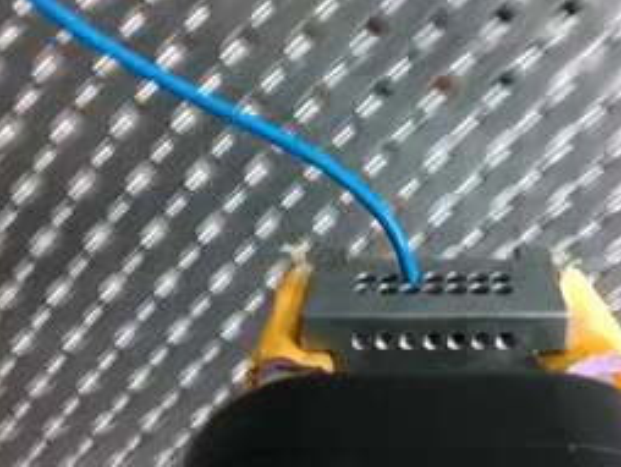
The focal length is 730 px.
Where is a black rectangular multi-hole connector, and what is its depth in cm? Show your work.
Position in the image: (470, 321)
Edges: (301, 313), (565, 309)
Apparent size = √((565 − 301)² + (313 − 309)²) = 264 px
Physical size ≈ 4.2 cm
Distance = focal length × physical size / apparent size = 730 × 4.2 / 264 = 11.6 cm
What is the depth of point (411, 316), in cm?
11.7
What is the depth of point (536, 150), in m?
0.241
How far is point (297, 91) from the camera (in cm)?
23.4
